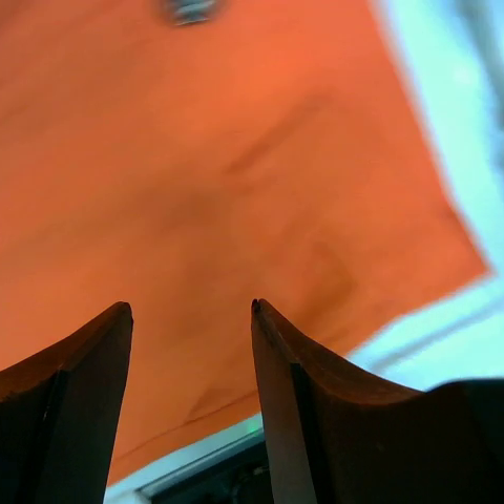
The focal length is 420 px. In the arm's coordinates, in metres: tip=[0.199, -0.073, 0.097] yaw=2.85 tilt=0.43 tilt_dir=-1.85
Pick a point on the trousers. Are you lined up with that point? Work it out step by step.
Trousers: pixel (163, 179)
Where the gripper would land: (196, 230)
Error right in the picture ≈ -0.016 m
Error up in the picture ≈ 0.028 m
Picture right, in the arm's axes = (cos(yaw), sin(yaw)) = (cos(2.85), sin(2.85)) = (-0.958, 0.287)
Picture up, in the arm's axes = (-sin(yaw), cos(yaw)) = (-0.287, -0.958)
Move = error right × picture right + error up × picture up = -0.016 × (-0.958, 0.287) + 0.028 × (-0.287, -0.958) = (0.007, -0.031) m
New position = tip + move = (0.199, -0.073) + (0.007, -0.031) = (0.206, -0.104) m
Length of the move = √(0.007² + (-0.031)²) = 0.032 m
Lined up (within 0.02 m)? 0.032 ≥ 0.02, so no
